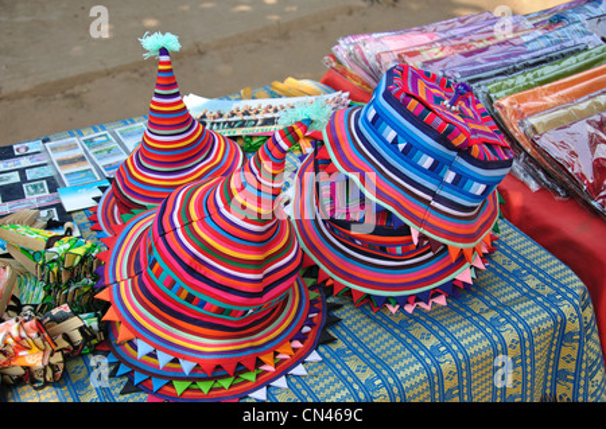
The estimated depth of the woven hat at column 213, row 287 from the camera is 1.2 m.
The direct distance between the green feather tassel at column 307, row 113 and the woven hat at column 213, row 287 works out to 0.4 m.
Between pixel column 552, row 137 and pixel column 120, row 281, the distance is 0.7 m.
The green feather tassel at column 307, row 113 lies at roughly 1.5 m from the camera.
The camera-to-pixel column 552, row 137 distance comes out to 1.5 m.
